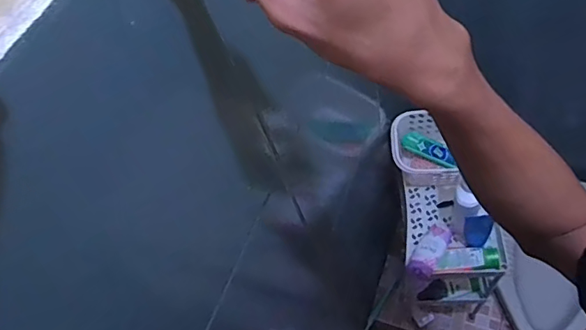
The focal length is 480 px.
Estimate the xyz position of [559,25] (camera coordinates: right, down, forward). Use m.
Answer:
(0.865, -0.452, 1.440)

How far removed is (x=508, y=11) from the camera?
4.914 feet

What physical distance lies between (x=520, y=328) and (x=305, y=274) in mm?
632

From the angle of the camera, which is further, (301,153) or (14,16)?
(301,153)

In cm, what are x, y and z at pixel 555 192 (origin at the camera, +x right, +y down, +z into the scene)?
(18.9, 2.0, 32.7)

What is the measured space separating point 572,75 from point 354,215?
36.18 inches

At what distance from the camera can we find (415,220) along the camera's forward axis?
1.047 metres

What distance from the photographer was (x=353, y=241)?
136.9 centimetres

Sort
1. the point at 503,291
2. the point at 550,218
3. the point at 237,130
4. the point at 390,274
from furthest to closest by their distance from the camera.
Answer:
the point at 390,274 > the point at 503,291 > the point at 237,130 > the point at 550,218

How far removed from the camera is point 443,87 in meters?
0.232

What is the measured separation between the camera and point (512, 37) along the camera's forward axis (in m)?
1.544

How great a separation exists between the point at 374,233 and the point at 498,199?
1135 mm

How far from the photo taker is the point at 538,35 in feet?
4.914

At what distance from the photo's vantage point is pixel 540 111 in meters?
1.682

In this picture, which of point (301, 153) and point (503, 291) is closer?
point (301, 153)

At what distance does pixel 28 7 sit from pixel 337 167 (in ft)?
3.157

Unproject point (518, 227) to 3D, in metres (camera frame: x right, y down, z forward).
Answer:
(0.187, 0.052, 0.382)

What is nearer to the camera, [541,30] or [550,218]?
[550,218]

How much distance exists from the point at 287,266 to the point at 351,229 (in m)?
0.199

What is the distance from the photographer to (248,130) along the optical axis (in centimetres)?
106.4

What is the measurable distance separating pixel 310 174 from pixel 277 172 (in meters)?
0.080

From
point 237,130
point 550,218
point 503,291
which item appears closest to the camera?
point 550,218

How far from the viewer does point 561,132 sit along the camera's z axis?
1662mm
